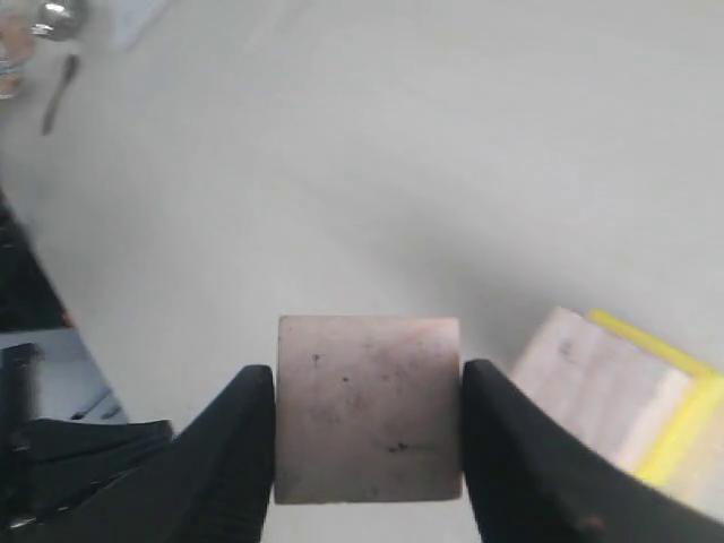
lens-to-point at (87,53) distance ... 42.5 in
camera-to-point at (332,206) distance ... 23.5 in
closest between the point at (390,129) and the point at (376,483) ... the point at (376,483)
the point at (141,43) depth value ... 37.8 in
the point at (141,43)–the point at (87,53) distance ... 7.7 in
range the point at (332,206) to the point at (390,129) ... 4.0 in
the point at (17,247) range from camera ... 38.5 in
